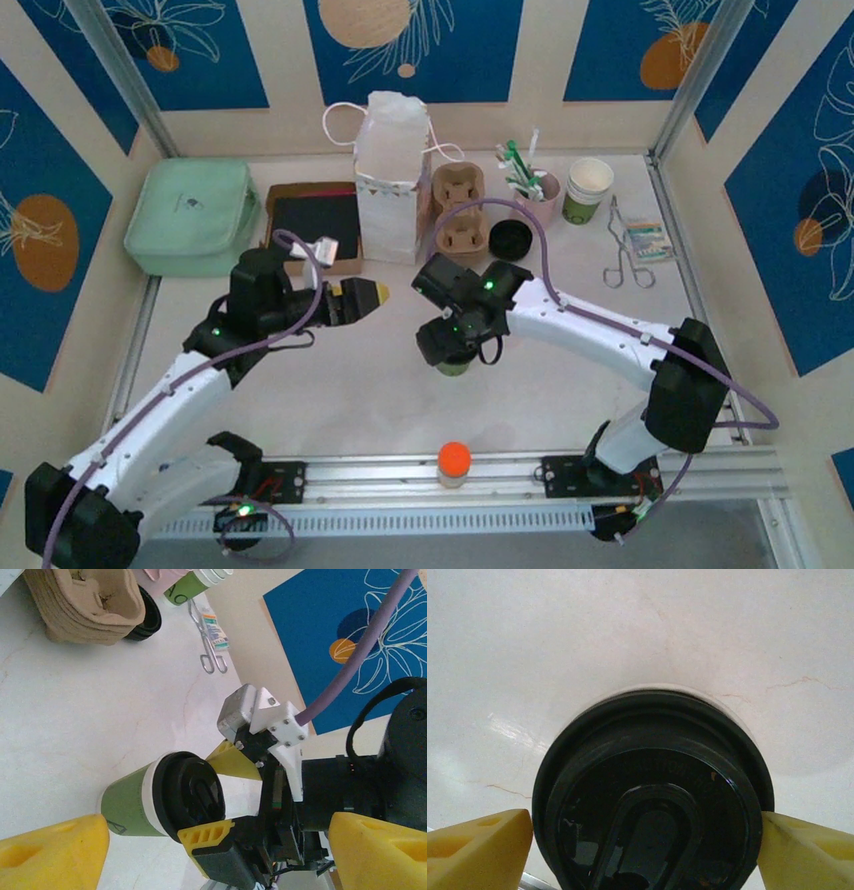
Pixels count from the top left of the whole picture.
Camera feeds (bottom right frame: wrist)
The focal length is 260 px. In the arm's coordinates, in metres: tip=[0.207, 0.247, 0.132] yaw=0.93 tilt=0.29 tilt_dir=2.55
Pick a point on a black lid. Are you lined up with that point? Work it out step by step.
Black lid: at (654, 770)
Spot straight below the gripper: (643, 823)
Gap right in the image ≈ 0.003 m
Gap up in the image ≈ 0.024 m
Image right, in the arm's axes = (cos(yaw), sin(yaw)) = (cos(0.93), sin(0.93)) = (0.598, 0.802)
Image up, in the arm's axes = (-sin(yaw), cos(yaw)) = (-0.802, 0.598)
Move = gap right * image right + gap up * image up = 0.003 * (0.598, 0.802) + 0.024 * (-0.802, 0.598) = (-0.017, 0.017) m
Target = tip + move = (0.207, 0.247) + (-0.017, 0.017) = (0.190, 0.264) m
Distance to move = sqrt((-0.017)^2 + 0.017^2) = 0.024 m
Lined up (within 0.02 m)? 0.024 >= 0.02, so no
